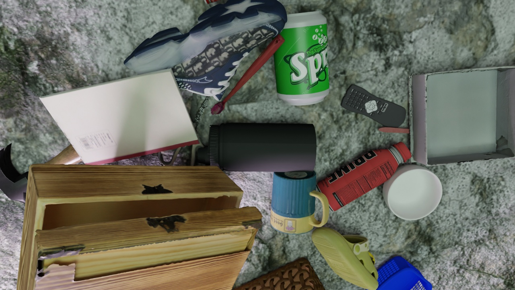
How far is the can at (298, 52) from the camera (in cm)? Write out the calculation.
Endpoints: (299, 13), (302, 105)
Real size ≈ 15.0 cm
Size in the image = √((302 - 299)² + (105 - 13)²) = 92 px
Focal length ≈ 370 px
Depth = focal length × real size / size in the image = 370 × 15.0 / 92 = 60.3 cm
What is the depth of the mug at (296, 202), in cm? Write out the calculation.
Endpoints: (298, 171), (298, 234)
Real size ≈ 11.6 cm
Size in the image = 234 - 171 = 63 px
Depth = focal length × real size / size in the image = 370 × 11.6 / 63 = 68.1 cm
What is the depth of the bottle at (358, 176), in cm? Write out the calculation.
Endpoints: (325, 196), (408, 148)
Real size ≈ 17.7 cm
Size in the image = √((408 - 325)² + (196 - 148)²) = 96 px
Depth = focal length × real size / size in the image = 370 × 17.7 / 96 = 68.2 cm
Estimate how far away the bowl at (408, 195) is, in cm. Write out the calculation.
Endpoints: (382, 191), (442, 191)
Real size ≈ 11.5 cm
Size in the image = 442 - 382 = 60 px
Depth = focal length × real size / size in the image = 370 × 11.5 / 60 = 70.9 cm
